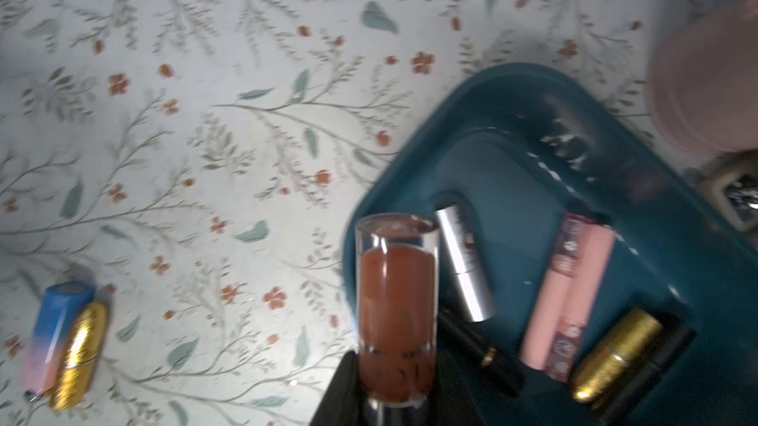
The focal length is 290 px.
Would turning the camera left swing it toward or away from the pink tubes at 572,298?
[A] away from
[B] toward
=> A
To tow the storage box at 738,309 closer to the centre of the photo, which side of it should the rope be tied to, left or right?
[A] right
[B] left
=> B
In a vertically flipped version of this photo, is the pink tubes at 572,298 on the right or left?
[A] right
[B] left
=> A
